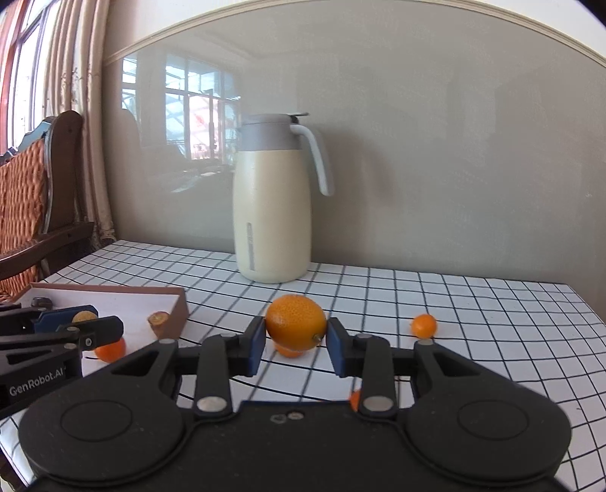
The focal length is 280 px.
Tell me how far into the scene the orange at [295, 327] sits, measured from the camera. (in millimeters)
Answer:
134 millimeters
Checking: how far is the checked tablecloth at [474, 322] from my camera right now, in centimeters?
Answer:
34.2 centimeters
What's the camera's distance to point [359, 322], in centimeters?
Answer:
36.4 centimeters
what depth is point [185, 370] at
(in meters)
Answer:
0.085 meters
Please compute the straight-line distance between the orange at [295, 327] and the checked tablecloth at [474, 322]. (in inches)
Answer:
13.2 inches
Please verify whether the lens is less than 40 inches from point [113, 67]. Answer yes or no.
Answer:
yes
